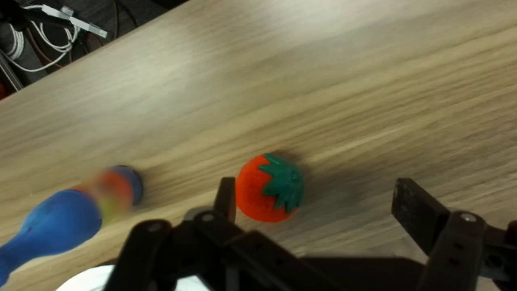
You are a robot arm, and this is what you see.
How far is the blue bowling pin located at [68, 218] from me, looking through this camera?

16 cm

